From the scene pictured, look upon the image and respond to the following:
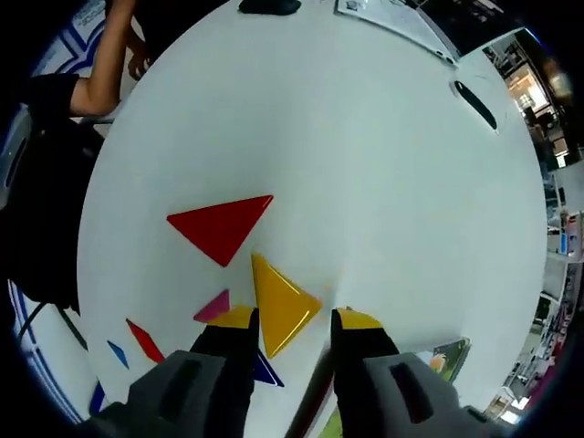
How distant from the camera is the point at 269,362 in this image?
0.119 m

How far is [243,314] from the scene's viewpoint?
9.0 cm

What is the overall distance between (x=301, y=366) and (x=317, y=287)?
0.228 feet

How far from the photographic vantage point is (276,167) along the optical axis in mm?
135

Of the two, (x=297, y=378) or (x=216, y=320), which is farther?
(x=297, y=378)

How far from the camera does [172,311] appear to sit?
11.7 centimetres

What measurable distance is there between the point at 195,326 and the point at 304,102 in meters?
0.202

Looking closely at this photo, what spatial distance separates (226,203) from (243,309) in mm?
73

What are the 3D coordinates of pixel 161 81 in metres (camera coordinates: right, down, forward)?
(-0.150, -0.157, 0.136)

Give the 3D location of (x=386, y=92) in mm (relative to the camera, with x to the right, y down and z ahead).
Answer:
(96, -133, 152)

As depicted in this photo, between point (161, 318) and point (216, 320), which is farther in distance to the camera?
point (161, 318)

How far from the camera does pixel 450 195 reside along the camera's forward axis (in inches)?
5.74

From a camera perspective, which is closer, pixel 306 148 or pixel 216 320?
pixel 216 320

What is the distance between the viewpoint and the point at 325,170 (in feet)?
0.449

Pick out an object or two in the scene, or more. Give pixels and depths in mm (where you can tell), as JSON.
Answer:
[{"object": "dark blue triangle", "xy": [264, 371], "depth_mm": 118}, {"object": "yellow triangle", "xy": [277, 301], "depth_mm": 125}, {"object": "computer mouse", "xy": [267, 7]}, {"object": "white table", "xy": [365, 164], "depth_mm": 140}, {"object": "pattern sheet", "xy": [447, 355]}]

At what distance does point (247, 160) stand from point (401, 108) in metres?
0.161

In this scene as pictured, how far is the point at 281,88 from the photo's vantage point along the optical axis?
0.467 feet

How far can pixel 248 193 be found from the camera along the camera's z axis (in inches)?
5.17
